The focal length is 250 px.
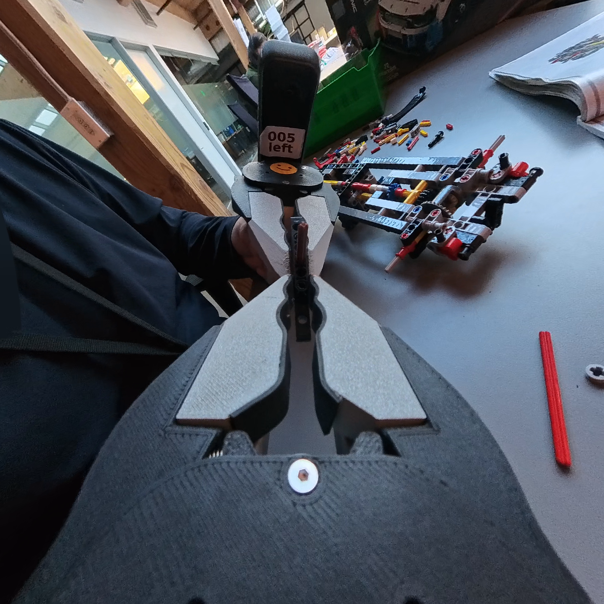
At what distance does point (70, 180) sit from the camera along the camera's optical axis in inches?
11.59

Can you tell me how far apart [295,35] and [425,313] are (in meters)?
6.980

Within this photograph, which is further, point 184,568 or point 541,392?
point 541,392

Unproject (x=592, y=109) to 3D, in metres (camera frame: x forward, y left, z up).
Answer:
(0.205, -0.235, 0.156)

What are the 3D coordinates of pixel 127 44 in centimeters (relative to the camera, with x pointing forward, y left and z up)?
(358.6, 246.4, 364.8)

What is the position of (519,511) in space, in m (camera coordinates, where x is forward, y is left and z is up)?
(0.049, -0.042, -0.040)

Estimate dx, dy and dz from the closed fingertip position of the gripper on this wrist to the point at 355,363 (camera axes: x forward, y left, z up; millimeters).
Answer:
(-73, -17, -33)

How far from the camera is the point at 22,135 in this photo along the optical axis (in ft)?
0.929

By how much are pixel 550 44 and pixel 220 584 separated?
0.603m

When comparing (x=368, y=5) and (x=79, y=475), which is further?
(x=368, y=5)

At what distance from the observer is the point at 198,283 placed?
0.472 m

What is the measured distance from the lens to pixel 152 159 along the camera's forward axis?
91.0 cm

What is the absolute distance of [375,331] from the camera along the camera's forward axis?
0.093 meters

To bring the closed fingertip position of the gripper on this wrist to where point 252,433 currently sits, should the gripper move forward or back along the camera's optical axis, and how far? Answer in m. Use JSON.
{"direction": "back", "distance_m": 0.084}

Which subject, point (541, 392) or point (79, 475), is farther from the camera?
point (79, 475)

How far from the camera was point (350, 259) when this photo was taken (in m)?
0.272

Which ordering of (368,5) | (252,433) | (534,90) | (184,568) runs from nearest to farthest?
1. (184,568)
2. (252,433)
3. (534,90)
4. (368,5)

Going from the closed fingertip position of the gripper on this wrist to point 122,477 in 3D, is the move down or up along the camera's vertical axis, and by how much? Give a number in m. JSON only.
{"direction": "down", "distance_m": 0.050}

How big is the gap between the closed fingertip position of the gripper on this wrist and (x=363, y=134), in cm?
51.9

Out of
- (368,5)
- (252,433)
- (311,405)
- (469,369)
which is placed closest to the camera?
(252,433)

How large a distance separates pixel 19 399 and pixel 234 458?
23.7cm

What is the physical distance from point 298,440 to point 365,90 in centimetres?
63.8

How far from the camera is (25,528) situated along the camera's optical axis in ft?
0.575

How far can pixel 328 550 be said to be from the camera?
4.1cm

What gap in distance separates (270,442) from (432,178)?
236 millimetres

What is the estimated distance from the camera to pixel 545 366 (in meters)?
0.124

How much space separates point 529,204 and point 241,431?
25.5 cm
